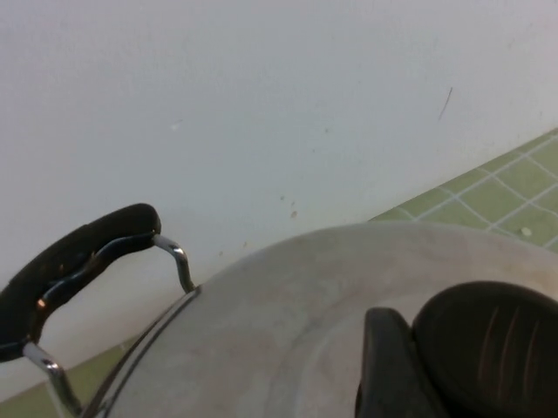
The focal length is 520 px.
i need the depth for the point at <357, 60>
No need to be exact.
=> 36 centimeters
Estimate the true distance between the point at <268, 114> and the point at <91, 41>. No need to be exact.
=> 12 centimeters
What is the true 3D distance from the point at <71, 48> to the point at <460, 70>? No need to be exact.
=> 29 centimeters
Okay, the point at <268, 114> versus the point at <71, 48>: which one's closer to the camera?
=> the point at <71, 48>
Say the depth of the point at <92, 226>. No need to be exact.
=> 23 centimeters
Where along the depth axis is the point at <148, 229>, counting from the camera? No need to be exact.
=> 25 centimeters
